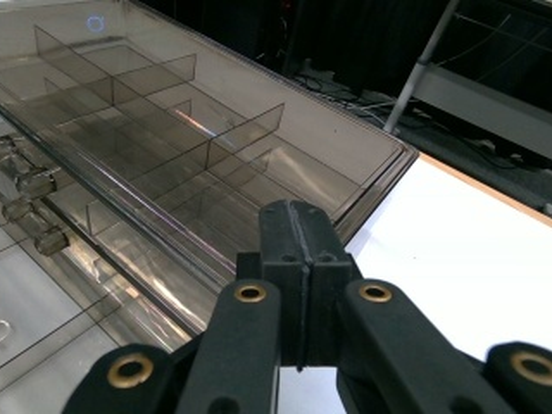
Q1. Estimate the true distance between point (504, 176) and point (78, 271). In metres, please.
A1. approx. 2.091 metres

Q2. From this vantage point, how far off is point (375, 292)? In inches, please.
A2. approx. 2.8 inches

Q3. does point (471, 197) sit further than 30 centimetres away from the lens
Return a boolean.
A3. true

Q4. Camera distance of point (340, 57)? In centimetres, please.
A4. approx. 196.5 centimetres

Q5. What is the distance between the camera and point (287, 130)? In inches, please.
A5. approx. 9.0 inches

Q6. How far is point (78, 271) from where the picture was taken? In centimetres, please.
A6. approx. 20.6 centimetres

